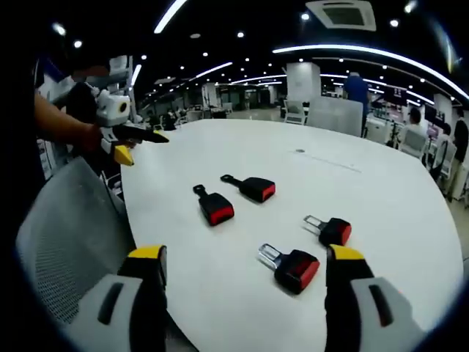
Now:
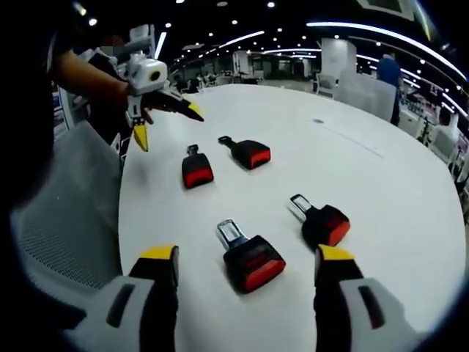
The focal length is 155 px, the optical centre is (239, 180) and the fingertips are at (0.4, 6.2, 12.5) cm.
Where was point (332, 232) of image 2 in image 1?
[342, 235]
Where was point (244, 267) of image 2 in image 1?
[295, 273]
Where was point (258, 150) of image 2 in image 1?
[266, 185]
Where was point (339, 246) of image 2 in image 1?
[349, 247]
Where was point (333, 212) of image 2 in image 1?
[338, 222]
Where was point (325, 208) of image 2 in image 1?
[331, 220]
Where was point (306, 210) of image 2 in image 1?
[318, 225]
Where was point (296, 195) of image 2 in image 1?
[307, 216]
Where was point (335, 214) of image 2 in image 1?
[340, 223]
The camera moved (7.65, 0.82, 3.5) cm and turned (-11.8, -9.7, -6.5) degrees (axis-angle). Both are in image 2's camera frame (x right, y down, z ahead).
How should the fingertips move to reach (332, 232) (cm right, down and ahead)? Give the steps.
Match in image 1: (342, 235)
Lens distortion: too large to triangulate
Depth ≈ 13.1 cm
Right of the camera ≈ 9.5 cm
Down from the camera ≈ 5.3 cm
Offset = (right, down, depth) - fingertips = (9.5, 5.3, 13.1) - (0.4, 6.2, 12.5) = (9.1, -0.9, 0.6) cm
Would closing now pinch that exact spot? no
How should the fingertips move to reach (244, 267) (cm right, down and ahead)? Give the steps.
Match in image 1: (295, 273)
Lens distortion: too large to triangulate
Depth ≈ 11.8 cm
Right of the camera ≈ 0.5 cm
Down from the camera ≈ 7.5 cm
Offset = (right, down, depth) - fingertips = (0.5, 7.5, 11.8) - (0.4, 6.2, 12.5) = (0.1, 1.3, -0.7) cm
Would closing now pinch that exact spot? maybe
